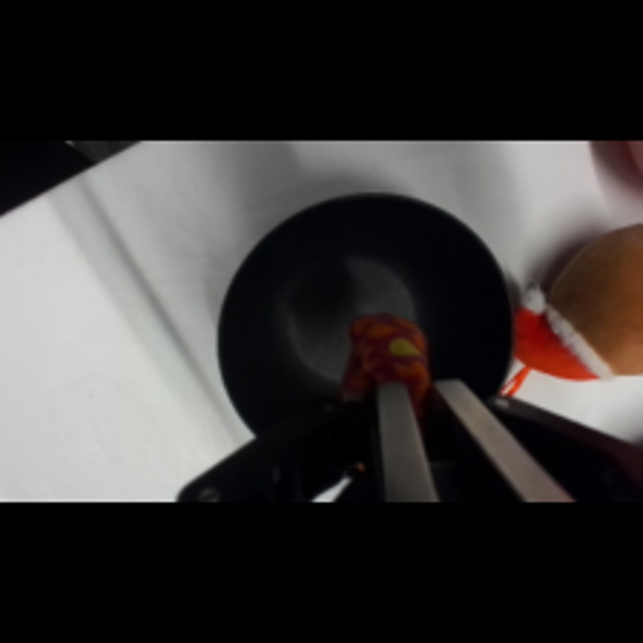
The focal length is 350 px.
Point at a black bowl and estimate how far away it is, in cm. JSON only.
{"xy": [288, 311], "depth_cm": 25.0}
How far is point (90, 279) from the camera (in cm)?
24.1
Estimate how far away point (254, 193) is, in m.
0.235
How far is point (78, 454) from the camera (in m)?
0.270
